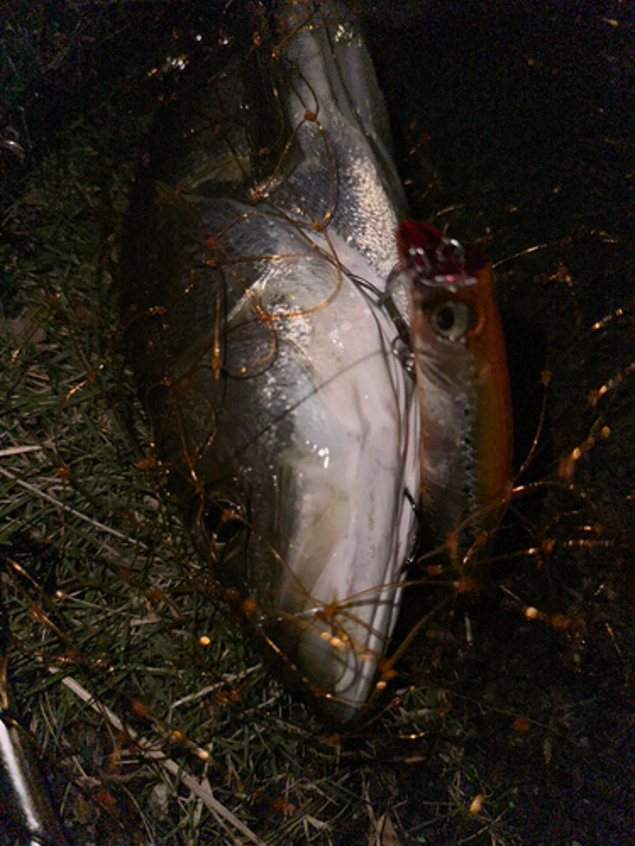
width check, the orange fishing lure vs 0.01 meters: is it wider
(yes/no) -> yes
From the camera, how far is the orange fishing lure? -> 0.19 meters
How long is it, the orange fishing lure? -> 0.09 meters
